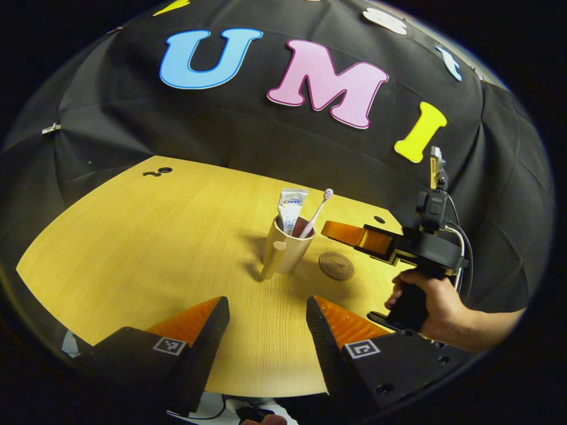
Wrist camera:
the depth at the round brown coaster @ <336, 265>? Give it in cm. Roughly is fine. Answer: 39 centimetres
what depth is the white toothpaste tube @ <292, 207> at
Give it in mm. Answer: 311 millimetres
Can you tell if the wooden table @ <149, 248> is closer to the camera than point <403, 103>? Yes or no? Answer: yes
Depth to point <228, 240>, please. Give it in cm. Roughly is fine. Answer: 37 centimetres
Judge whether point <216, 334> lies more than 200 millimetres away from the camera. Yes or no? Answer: no
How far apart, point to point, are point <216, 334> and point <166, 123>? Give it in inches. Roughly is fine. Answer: 29 inches
